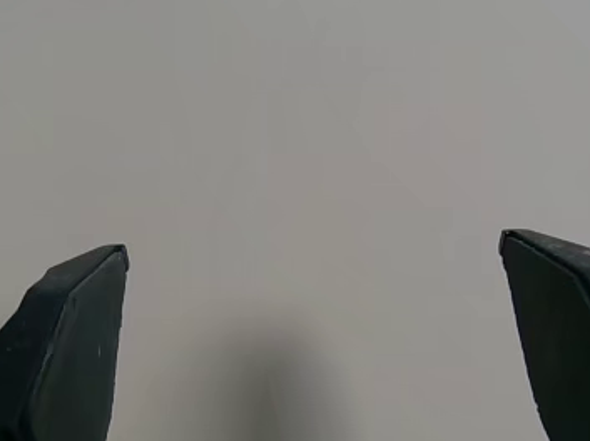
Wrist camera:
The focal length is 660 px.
(1) I'd like the distance from the camera to pixel (77, 370).
Solution: approx. 9.4 centimetres
(2) Tell me the distance from the viewpoint to pixel (91, 416).
Solution: approx. 9.7 centimetres
(3) From the camera, how far is pixel (500, 334)?
Solution: approx. 19.7 centimetres
(4) Depth estimate for pixel (99, 303), please.
Solution: approx. 10.6 centimetres
(5) What distance separates pixel (488, 223) from the camera?
Solution: approx. 22.9 centimetres
(6) How far back from the lens is pixel (59, 400)?
Solution: approx. 8.5 centimetres
